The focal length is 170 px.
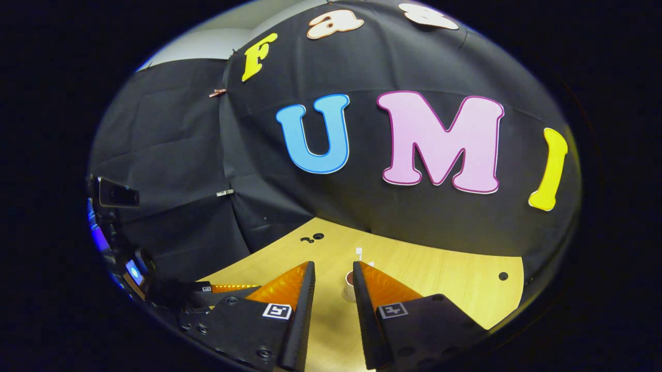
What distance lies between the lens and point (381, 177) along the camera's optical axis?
0.516 meters

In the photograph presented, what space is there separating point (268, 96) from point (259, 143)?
11.22 inches

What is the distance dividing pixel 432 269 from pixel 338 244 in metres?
0.416

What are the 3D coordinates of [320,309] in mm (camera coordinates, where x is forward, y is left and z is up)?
(368, 33, -396)

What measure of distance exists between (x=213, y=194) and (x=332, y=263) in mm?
760

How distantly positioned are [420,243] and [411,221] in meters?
0.133

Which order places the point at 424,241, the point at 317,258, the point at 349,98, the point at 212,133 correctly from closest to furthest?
1. the point at 349,98
2. the point at 424,241
3. the point at 317,258
4. the point at 212,133

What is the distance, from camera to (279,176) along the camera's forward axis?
2.694 feet

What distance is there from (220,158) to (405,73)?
1.007m

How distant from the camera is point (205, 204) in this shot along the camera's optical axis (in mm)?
726

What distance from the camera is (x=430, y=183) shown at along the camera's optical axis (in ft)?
1.391

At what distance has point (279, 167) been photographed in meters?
0.779

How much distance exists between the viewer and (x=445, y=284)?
35.9 centimetres

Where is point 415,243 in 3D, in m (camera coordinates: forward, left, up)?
(0.586, -0.339, -0.243)

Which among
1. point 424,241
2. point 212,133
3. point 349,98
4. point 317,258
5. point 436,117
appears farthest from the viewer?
point 212,133

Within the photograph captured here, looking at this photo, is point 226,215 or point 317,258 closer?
point 317,258

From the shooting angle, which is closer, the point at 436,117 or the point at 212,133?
the point at 436,117

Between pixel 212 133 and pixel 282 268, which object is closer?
pixel 282 268

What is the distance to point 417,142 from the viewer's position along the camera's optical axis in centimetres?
39.7

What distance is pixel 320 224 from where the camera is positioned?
885mm

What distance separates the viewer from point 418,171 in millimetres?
432

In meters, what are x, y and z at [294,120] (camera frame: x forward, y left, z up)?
(0.588, 0.148, 0.316)

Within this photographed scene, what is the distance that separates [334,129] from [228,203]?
77.0 cm
